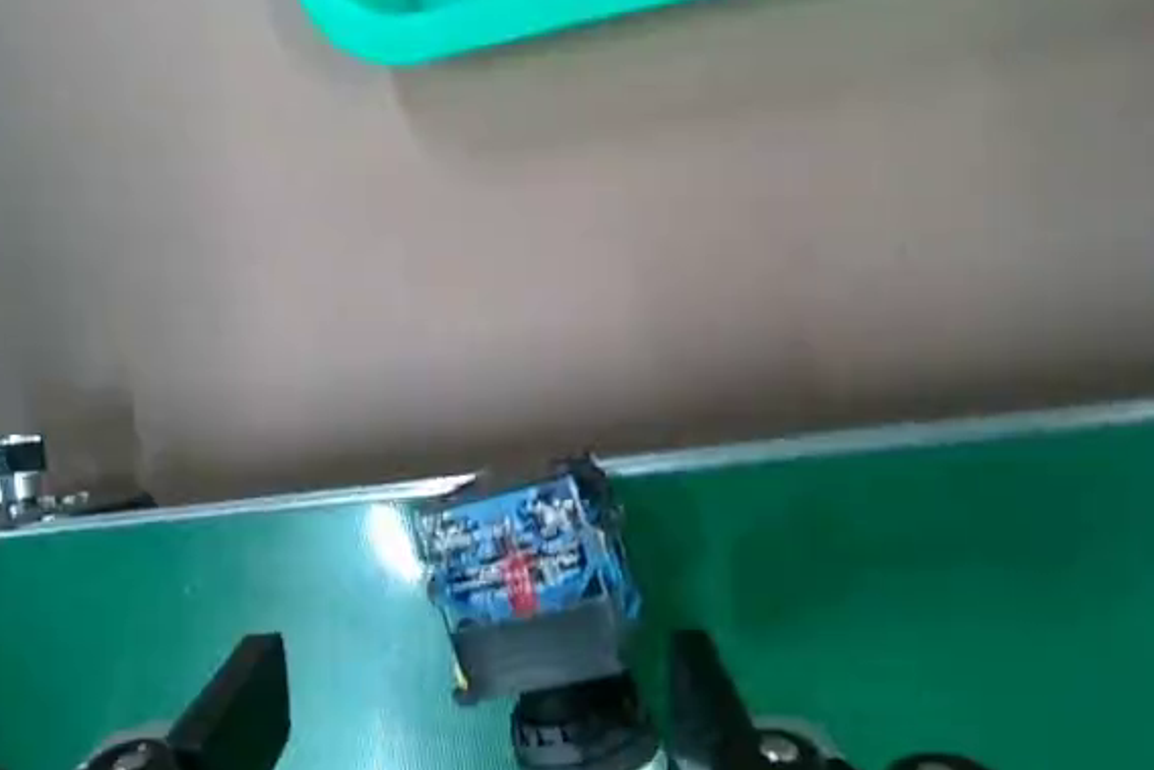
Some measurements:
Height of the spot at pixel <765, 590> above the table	6.9 cm.
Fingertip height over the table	9.4 cm.
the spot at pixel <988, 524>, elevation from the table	6.9 cm.
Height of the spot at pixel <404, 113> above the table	0.0 cm.
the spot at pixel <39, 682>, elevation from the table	7.1 cm.
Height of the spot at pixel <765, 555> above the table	6.9 cm.
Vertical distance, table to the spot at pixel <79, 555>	7.1 cm.
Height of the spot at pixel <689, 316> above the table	0.0 cm.
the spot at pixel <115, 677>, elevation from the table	7.1 cm.
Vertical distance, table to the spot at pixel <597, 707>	9.0 cm.
